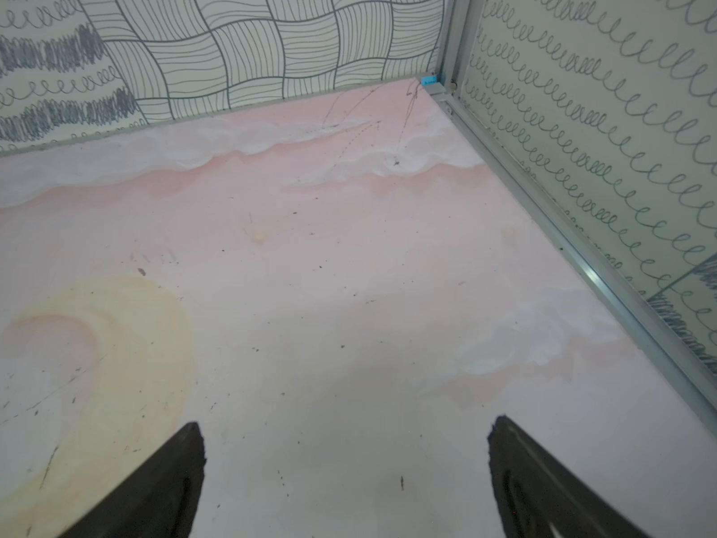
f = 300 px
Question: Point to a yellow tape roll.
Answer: Not in the image

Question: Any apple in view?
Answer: No

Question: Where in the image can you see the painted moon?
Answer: (141, 336)

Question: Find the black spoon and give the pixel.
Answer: Black spoon not visible

